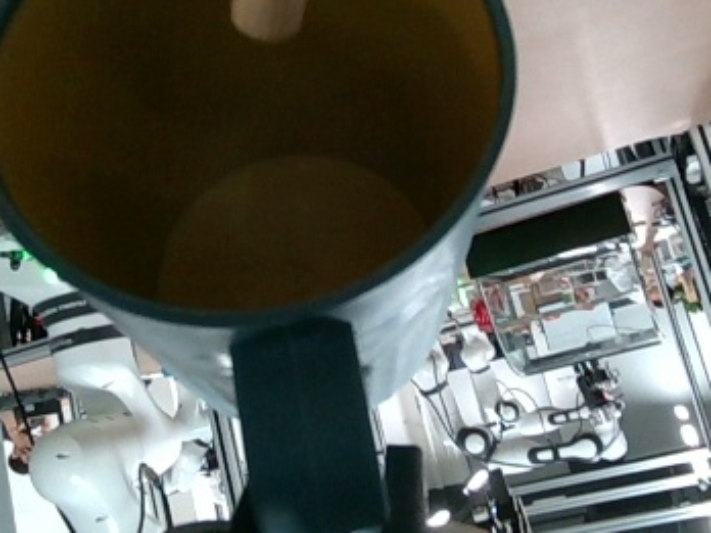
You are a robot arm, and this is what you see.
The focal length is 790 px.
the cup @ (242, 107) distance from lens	7 in
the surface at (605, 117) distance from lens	53 in
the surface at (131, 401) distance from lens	46 in
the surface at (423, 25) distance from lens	5 in
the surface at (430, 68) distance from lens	6 in
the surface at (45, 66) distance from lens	5 in
